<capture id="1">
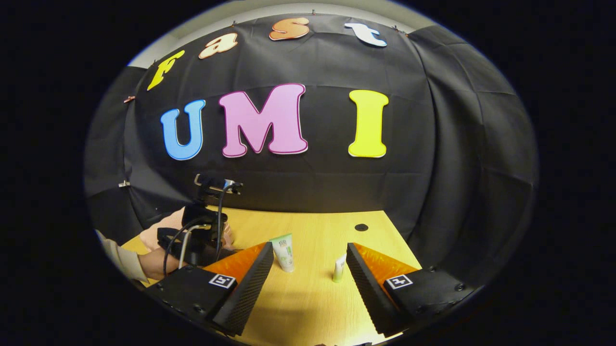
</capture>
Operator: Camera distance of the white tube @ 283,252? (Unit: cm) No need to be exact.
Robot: 33 cm
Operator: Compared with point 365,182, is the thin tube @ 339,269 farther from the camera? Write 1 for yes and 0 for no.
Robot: 0
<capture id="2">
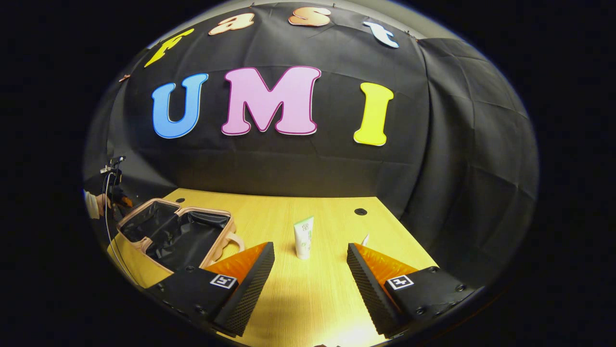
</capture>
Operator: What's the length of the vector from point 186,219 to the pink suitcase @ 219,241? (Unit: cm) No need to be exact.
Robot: 22 cm
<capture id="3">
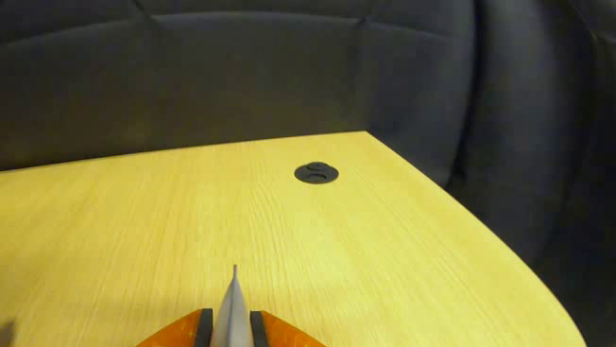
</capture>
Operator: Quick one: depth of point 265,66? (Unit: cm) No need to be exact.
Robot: 41 cm
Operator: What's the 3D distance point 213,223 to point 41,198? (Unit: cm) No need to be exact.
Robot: 26 cm
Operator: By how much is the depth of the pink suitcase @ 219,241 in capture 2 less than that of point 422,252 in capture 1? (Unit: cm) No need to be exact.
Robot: 24 cm
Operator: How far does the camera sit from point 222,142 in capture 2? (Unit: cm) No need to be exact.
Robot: 53 cm
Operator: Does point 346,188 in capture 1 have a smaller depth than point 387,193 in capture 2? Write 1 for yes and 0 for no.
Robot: 1
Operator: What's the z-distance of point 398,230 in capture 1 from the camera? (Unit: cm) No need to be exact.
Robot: 72 cm
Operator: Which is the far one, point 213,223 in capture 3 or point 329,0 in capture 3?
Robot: point 329,0 in capture 3
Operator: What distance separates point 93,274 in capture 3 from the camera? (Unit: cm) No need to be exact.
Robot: 19 cm
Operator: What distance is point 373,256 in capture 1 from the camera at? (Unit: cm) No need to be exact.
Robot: 10 cm
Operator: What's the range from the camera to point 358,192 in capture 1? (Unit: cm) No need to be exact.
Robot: 65 cm
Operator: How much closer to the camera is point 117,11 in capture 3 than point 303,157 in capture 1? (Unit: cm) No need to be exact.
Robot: 31 cm
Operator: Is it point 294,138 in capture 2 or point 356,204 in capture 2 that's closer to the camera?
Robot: point 294,138 in capture 2
